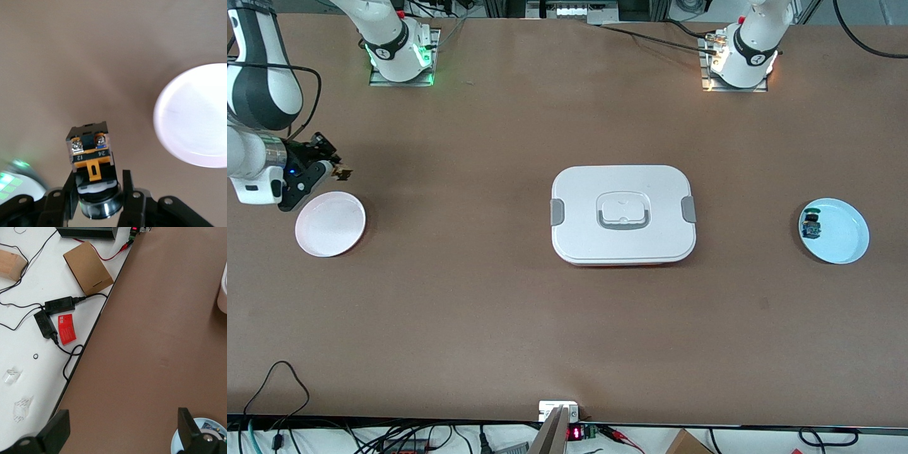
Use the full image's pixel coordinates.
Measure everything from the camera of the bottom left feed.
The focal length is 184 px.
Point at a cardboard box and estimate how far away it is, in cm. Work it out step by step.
Position in the image: (88, 269)
Opposite edges: (75, 247), (101, 290)
Size in the image = √((101 - 75)² + (290 - 247)²) = 50 px
True size ≈ 17.9 cm
Distance from the camera = focal length × true size / size in the image = 184 × 17.9 / 50 = 65.9 cm
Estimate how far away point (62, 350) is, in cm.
63.3
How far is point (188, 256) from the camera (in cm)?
69.4
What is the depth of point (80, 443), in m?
0.583
